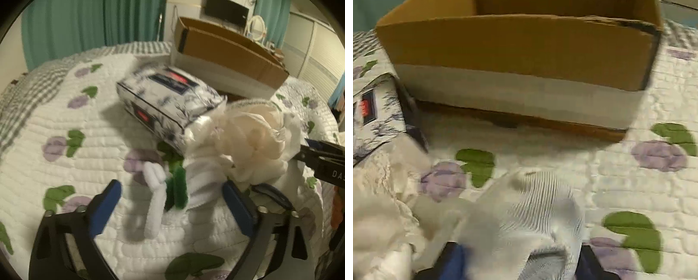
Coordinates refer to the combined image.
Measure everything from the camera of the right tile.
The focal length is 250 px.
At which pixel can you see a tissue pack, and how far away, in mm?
(374, 120), 171 mm

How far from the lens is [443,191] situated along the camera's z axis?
0.589ft

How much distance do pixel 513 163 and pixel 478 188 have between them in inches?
1.33

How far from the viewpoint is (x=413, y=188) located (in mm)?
179

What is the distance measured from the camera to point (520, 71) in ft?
0.544

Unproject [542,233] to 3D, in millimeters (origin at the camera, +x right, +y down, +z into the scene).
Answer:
(7, 38, 97)

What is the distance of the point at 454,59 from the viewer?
0.170 metres

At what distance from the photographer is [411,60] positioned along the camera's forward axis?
7.18 inches

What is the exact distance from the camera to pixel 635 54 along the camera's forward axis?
0.433ft

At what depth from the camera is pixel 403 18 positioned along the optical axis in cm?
19.4

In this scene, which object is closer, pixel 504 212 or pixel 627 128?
pixel 504 212

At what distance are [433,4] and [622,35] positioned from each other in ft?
0.670

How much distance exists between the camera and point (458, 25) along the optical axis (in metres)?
0.145

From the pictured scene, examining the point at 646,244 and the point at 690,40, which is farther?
the point at 690,40

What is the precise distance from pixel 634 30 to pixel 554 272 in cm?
13.1

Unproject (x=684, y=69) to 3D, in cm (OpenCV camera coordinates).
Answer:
(20.1, -9.9, 26.2)

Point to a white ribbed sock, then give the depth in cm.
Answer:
(527, 248), 9.1 cm

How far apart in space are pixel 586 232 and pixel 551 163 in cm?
6.5

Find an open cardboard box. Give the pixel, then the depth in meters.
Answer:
(527,35), 0.141 meters

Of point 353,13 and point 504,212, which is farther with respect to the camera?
point 353,13
